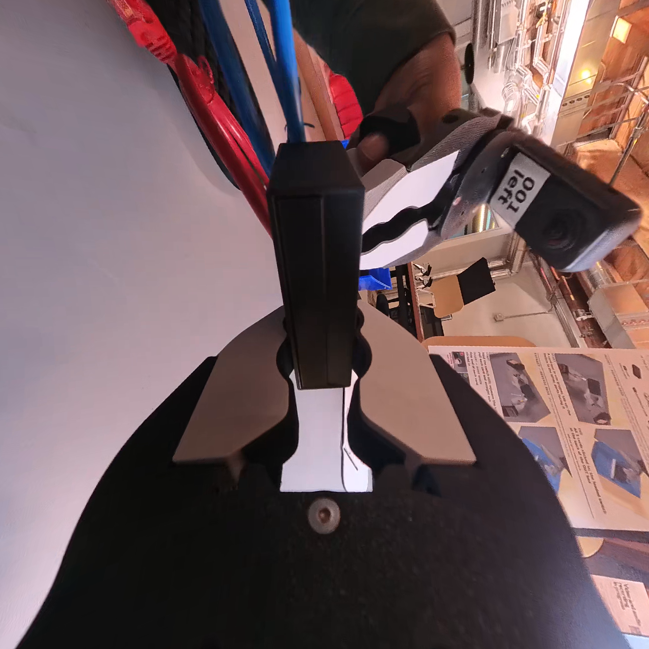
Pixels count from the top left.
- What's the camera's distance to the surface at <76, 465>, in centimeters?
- 13 cm.
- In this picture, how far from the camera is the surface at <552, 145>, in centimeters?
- 346 cm.
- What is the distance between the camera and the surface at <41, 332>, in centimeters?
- 13 cm.
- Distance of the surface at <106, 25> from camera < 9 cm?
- Nope.
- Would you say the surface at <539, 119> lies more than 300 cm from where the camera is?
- Yep.
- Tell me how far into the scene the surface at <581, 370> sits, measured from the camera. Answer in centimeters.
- 50 cm.
